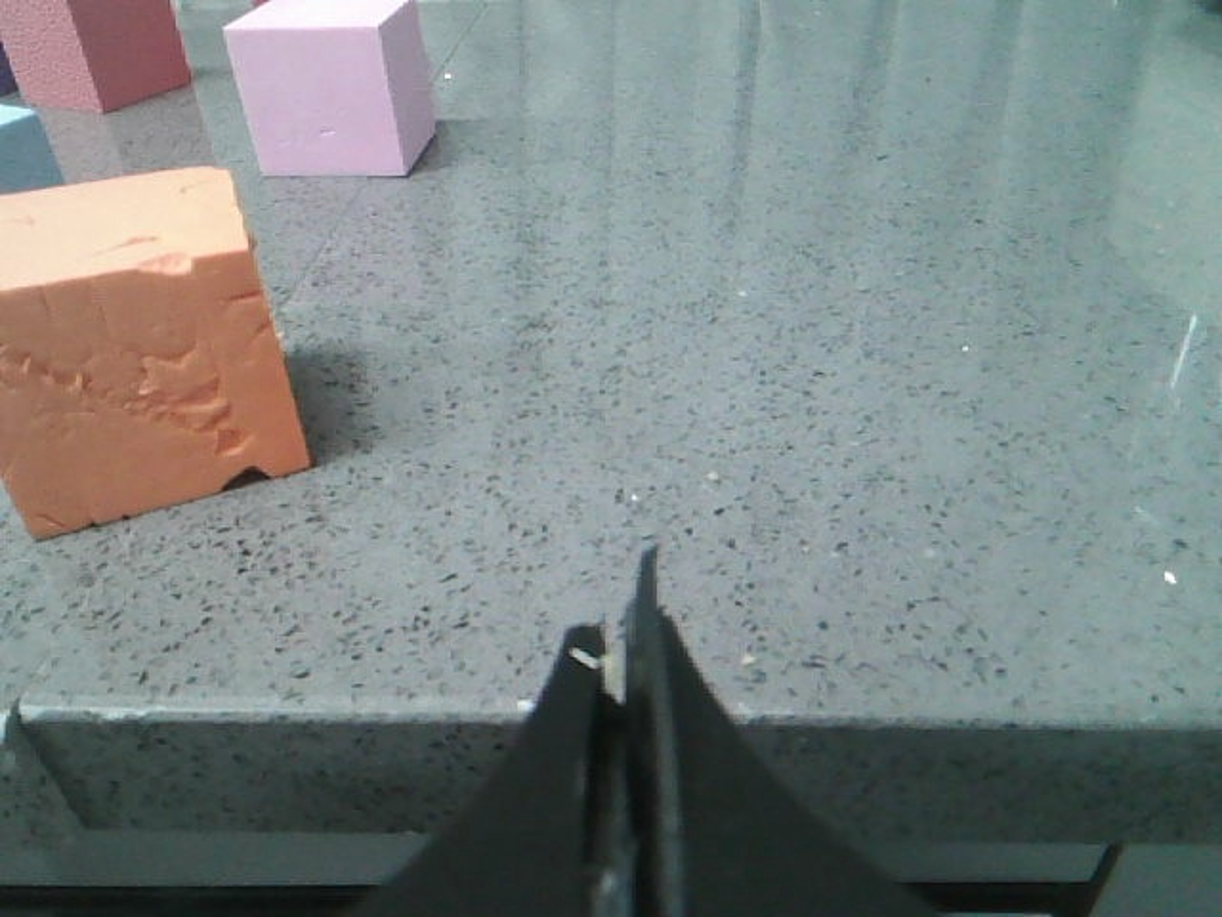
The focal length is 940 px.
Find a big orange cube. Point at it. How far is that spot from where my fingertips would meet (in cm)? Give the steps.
Where the fingertips would meet: at (629, 694), depth: about 11.7 cm
Big orange cube: at (146, 392), depth: about 20.5 cm
Ahead = object depth - fingertip depth = 20.5 - 11.7 = 8.8 cm
Right of the fingertips: about -10.2 cm
Down from the fingertips: about -4.1 cm
Total distance = sqrt(ahead^2 + right^2 + down^2) = sqrt(8.8^2 + (-10.2)^2 + (-4.1)^2) = 14.1 cm
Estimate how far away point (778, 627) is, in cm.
18.6
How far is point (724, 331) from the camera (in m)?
0.28
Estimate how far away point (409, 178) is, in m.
0.40
